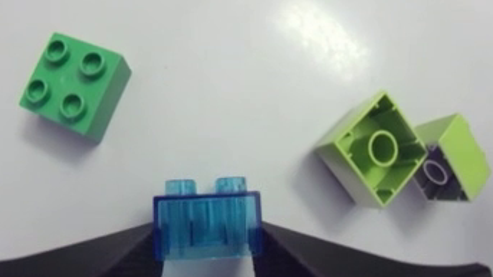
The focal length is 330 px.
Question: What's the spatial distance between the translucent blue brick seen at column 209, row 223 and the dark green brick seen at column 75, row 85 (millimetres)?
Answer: approximately 67 millimetres

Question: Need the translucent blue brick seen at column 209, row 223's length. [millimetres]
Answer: approximately 32 millimetres

